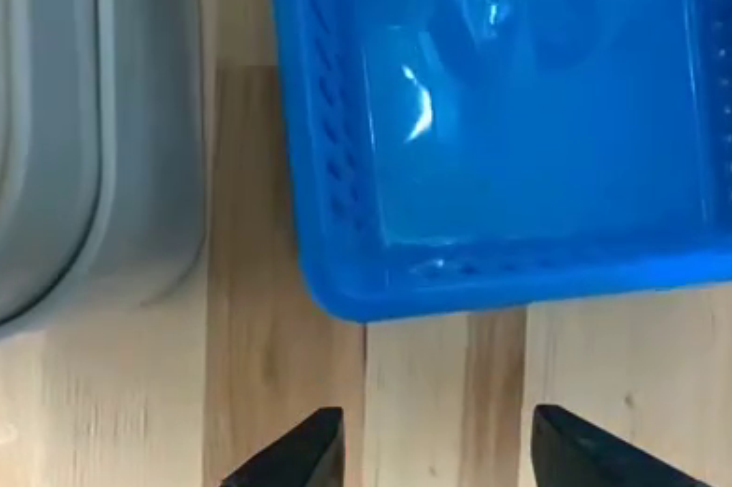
Input: Is my end effector aligned on the blue basket at 609,142 inside 3 centimeters? Return JSON.
Output: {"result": false}
Input: How far forward along the gripper's pointing direction does the blue basket at 609,142 sit relative to the gripper's fingertips? Report lengths in centimeters. A rough figure will do. Return JSON.
Output: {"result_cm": 8}
